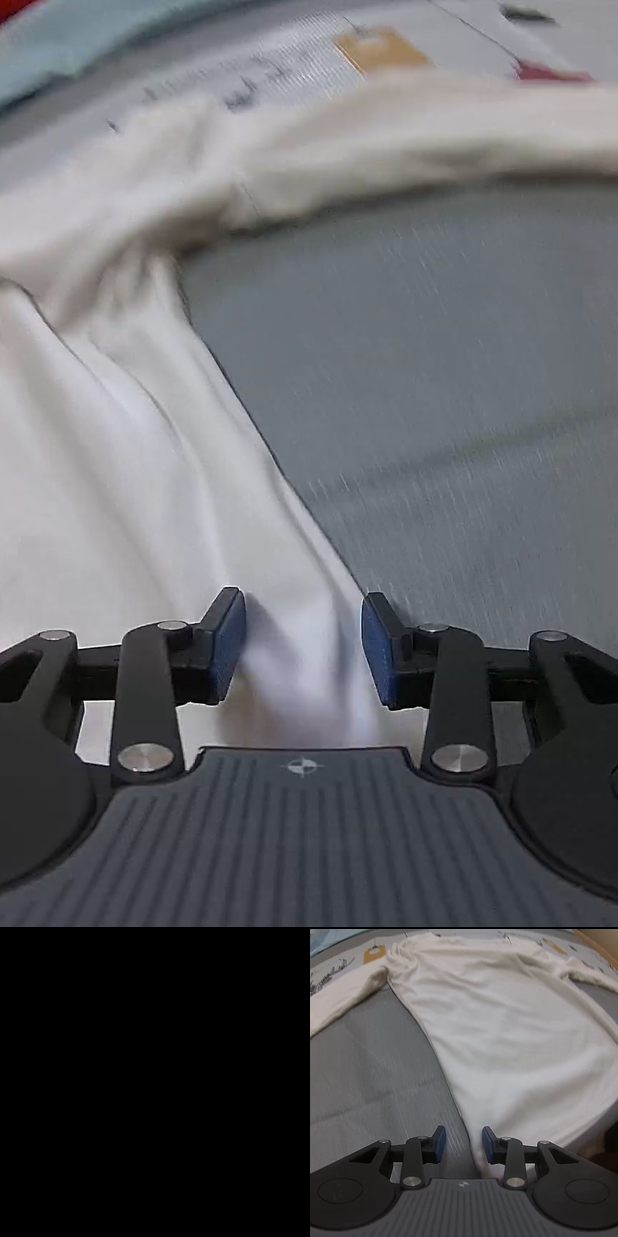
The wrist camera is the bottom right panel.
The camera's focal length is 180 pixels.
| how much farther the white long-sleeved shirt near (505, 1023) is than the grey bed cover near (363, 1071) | 5 centimetres |
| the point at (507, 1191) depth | 5 centimetres |
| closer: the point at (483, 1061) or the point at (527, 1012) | the point at (483, 1061) |
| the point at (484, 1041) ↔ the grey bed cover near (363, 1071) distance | 17 centimetres |
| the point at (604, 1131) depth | 20 centimetres |
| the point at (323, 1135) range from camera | 16 centimetres |
